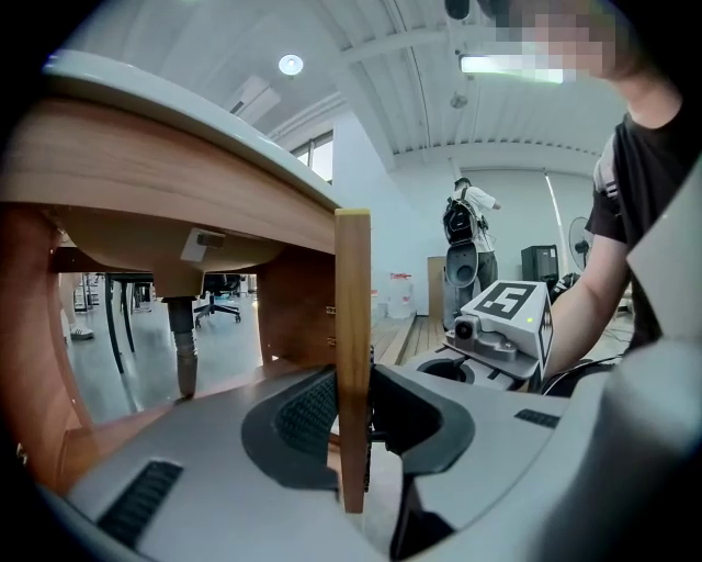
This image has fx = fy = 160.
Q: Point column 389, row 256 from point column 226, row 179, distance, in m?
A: 2.735
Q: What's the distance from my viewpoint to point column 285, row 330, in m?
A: 0.460
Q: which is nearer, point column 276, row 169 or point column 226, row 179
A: point column 226, row 179
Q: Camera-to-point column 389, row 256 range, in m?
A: 2.714
